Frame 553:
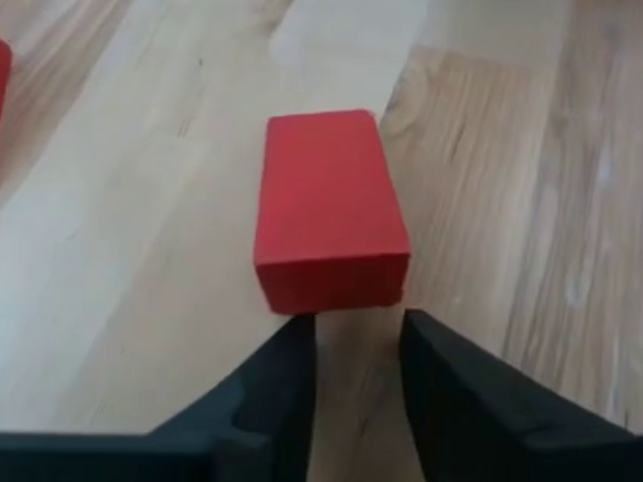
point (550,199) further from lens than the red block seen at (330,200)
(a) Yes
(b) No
(a) Yes
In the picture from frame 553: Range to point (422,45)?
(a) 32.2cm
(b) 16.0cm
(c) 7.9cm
(b) 16.0cm
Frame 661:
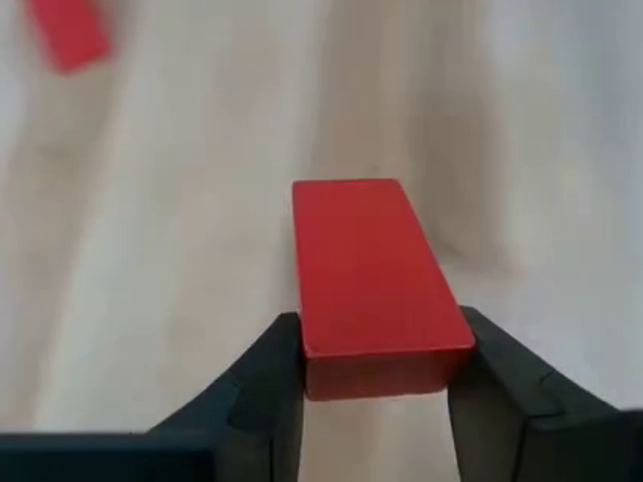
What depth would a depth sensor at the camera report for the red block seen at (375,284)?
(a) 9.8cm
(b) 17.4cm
(a) 9.8cm
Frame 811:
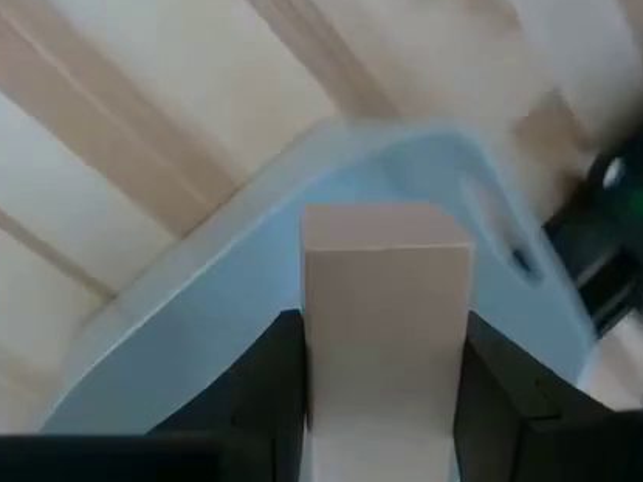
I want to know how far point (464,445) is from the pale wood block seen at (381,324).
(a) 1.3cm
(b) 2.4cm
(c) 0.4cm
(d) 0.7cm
(b) 2.4cm
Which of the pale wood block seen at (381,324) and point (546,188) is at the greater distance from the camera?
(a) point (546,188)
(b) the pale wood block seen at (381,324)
(a) point (546,188)
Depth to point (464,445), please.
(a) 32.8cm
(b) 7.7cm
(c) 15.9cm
(b) 7.7cm
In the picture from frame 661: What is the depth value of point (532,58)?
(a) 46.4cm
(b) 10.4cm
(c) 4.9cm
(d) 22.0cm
(d) 22.0cm
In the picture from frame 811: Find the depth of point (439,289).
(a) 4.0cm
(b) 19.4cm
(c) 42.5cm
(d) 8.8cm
(d) 8.8cm
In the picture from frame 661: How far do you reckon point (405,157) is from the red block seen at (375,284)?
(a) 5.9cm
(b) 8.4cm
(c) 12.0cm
(c) 12.0cm
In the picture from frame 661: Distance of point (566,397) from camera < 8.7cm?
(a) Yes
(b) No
(a) Yes
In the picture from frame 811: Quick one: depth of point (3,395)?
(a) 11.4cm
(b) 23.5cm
(b) 23.5cm
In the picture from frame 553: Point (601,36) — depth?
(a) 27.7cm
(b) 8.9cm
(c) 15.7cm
(c) 15.7cm
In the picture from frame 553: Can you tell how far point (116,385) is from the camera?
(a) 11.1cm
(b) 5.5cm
(a) 11.1cm
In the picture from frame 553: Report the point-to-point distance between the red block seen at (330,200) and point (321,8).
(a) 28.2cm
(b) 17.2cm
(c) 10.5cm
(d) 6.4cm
(c) 10.5cm
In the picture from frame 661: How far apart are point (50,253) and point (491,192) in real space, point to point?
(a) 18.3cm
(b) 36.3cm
(a) 18.3cm
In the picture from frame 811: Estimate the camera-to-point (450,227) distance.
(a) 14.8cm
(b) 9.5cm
(b) 9.5cm
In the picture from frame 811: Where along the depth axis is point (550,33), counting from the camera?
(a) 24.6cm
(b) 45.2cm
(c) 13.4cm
(a) 24.6cm
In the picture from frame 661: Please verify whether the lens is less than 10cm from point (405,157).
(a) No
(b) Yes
(a) No
